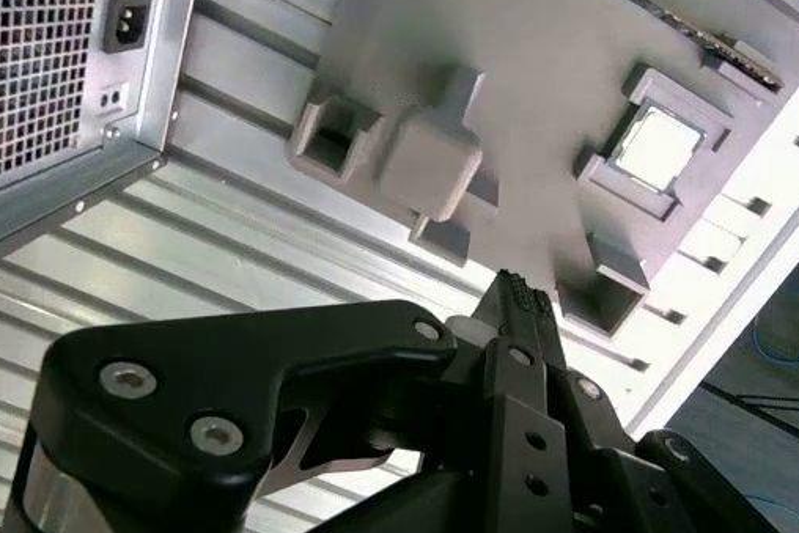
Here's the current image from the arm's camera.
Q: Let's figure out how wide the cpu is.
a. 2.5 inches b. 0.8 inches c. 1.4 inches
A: c
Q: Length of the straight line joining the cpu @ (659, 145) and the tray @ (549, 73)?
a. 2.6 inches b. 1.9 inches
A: a
